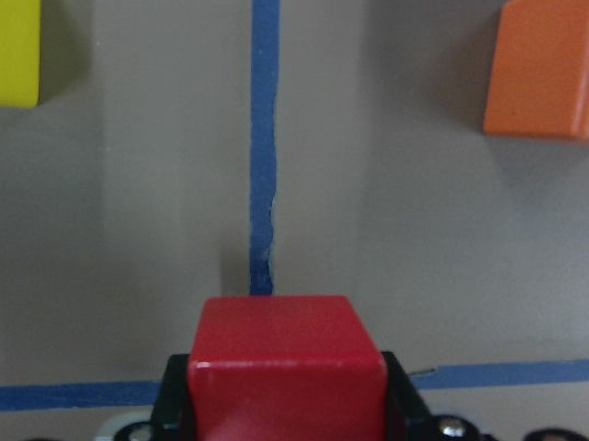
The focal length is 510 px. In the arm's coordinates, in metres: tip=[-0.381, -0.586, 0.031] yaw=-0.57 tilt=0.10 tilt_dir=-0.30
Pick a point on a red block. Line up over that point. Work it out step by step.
Red block: at (285, 362)
Going straight down, the gripper lands at: (279, 380)
Gap right in the picture ≈ -0.002 m
Gap up in the picture ≈ 0.019 m
Picture right, in the arm's axes = (cos(yaw), sin(yaw)) = (cos(-0.57), sin(-0.57)) = (0.842, -0.540)
Picture up, in the arm's axes = (-sin(yaw), cos(yaw)) = (0.540, 0.842)
Move = gap right × picture right + gap up × picture up = -0.002 × (0.842, -0.540) + 0.019 × (0.540, 0.842) = (0.009, 0.017) m
Target = tip + move = (-0.381, -0.586) + (0.009, 0.017) = (-0.372, -0.569) m
Length of the move = √(0.009² + 0.017²) = 0.019 m
Lined up to begin with (within 0.02 m)? 0.019 < 0.02, so yes
